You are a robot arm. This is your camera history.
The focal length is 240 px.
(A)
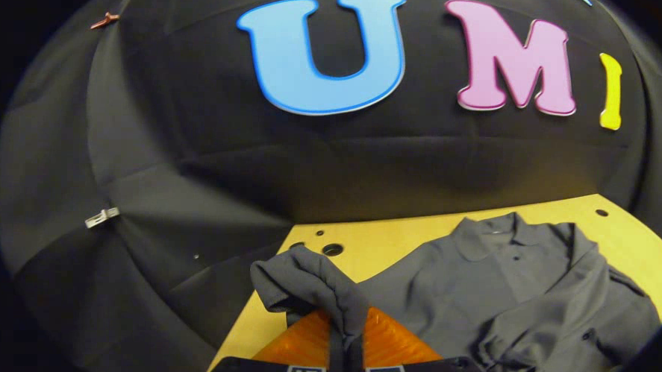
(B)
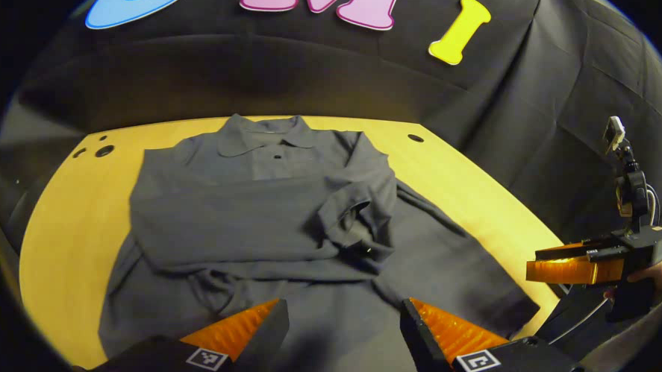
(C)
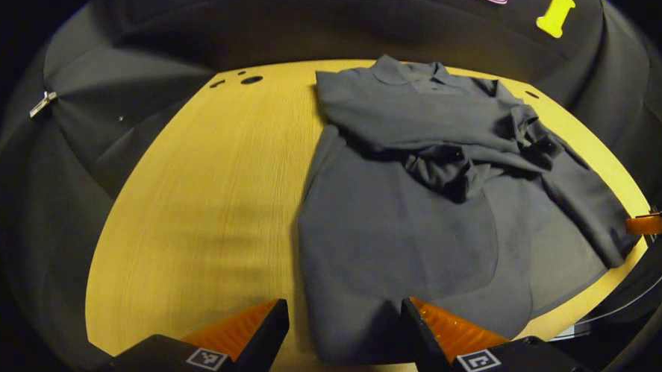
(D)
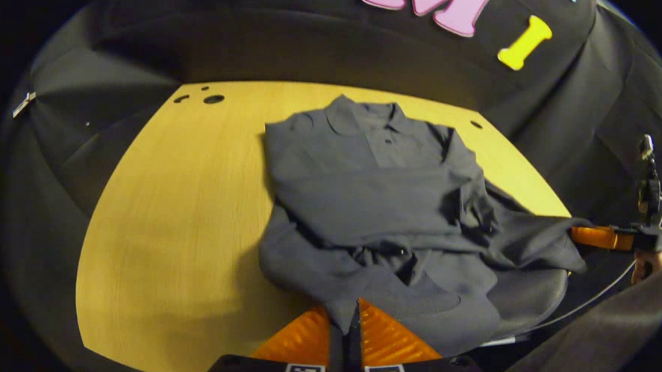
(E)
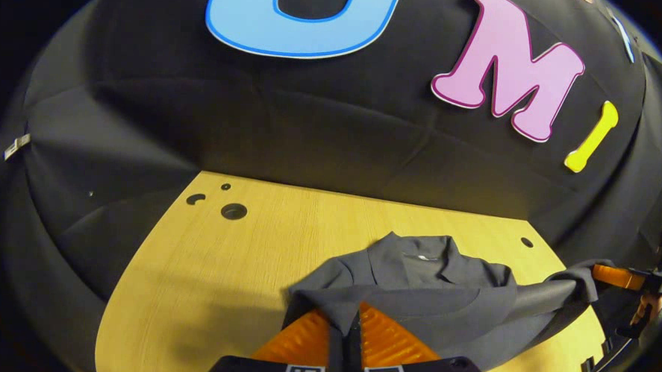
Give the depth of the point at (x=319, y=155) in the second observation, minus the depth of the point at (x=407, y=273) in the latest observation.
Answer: 91 millimeters.
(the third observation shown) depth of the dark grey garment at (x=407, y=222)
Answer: 201 millimeters.
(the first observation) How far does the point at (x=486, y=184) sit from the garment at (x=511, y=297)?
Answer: 327 millimeters.
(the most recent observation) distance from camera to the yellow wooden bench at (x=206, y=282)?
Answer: 307 millimeters.
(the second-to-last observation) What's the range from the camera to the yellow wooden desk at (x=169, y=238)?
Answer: 259 millimeters.
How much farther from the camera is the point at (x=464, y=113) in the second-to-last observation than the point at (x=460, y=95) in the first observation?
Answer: 358 millimeters.
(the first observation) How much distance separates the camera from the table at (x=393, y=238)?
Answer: 532 millimeters.
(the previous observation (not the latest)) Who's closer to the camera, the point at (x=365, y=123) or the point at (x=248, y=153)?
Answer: The point at (x=248, y=153).
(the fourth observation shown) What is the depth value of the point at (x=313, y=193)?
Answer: 314 millimeters.
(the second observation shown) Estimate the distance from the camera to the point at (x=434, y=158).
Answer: 643 millimeters.
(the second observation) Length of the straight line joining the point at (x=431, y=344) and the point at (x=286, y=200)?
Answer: 231 millimeters.
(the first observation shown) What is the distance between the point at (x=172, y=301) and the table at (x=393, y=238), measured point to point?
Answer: 651 millimeters.
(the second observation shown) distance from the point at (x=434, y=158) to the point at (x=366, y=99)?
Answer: 286 millimeters.
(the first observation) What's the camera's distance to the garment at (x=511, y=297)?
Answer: 264 millimeters.
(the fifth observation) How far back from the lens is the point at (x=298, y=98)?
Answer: 362 millimeters.
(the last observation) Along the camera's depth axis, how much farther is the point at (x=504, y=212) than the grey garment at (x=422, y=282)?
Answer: 227 millimeters.
